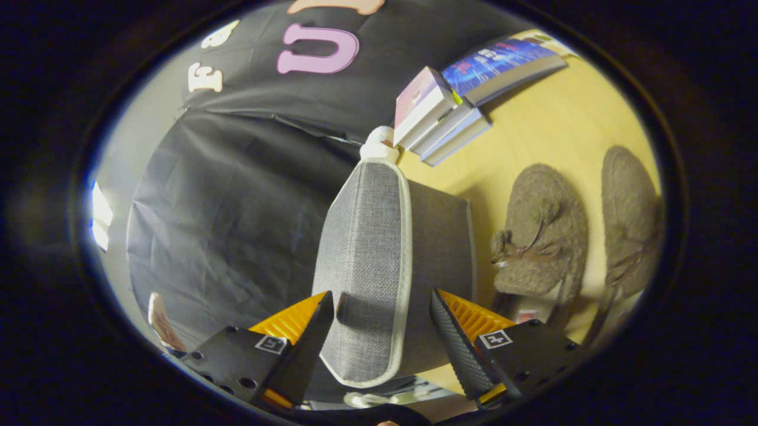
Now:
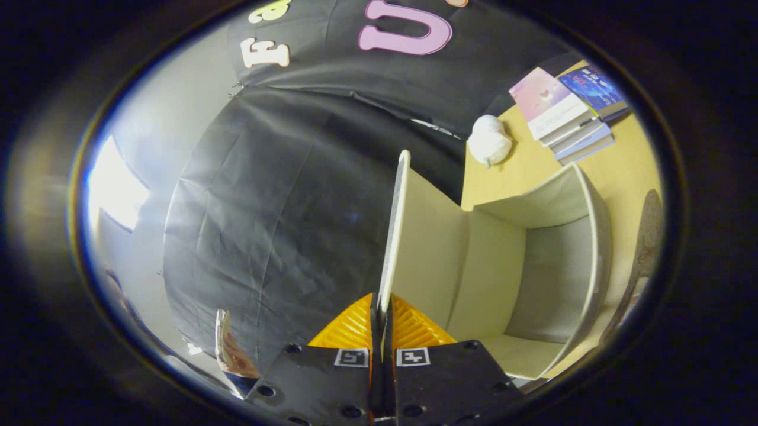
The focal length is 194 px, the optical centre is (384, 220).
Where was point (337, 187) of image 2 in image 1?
[255, 205]
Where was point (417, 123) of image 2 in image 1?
[332, 140]
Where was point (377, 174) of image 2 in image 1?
[290, 191]
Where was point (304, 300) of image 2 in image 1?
[239, 308]
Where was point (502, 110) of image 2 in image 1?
hidden
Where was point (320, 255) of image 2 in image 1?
[245, 267]
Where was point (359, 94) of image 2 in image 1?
[279, 116]
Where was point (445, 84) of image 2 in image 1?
[351, 101]
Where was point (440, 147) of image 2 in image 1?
[353, 162]
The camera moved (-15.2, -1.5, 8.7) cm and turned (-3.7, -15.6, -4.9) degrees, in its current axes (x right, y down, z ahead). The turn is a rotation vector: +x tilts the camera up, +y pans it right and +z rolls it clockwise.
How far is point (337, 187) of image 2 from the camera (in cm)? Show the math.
In image 1: (255, 205)
Lens distortion: too large to triangulate
Depth ≈ 72.0 cm
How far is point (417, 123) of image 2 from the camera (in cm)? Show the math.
In image 1: (332, 140)
Lens distortion: too large to triangulate
Depth ≈ 82.0 cm
